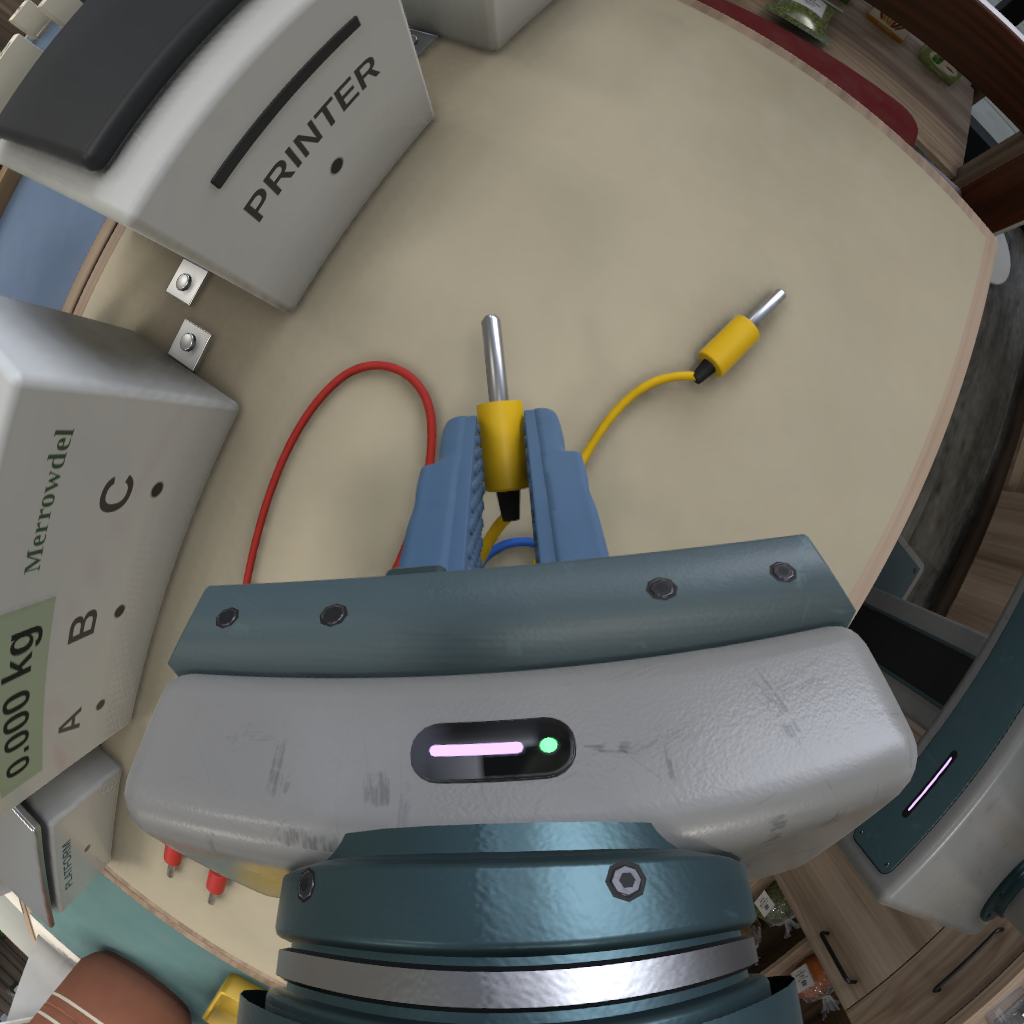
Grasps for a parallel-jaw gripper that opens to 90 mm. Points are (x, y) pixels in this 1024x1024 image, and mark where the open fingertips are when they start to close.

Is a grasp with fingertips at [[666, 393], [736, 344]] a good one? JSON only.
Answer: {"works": false, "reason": "too_narrow"}

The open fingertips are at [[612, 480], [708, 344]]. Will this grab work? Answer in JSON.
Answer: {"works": false, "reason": "finger_hits_object"}

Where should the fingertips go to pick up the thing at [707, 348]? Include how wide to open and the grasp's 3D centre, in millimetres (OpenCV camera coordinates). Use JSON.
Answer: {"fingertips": [[683, 346], [719, 393]], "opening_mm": 27, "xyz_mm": [86, -64, 208]}

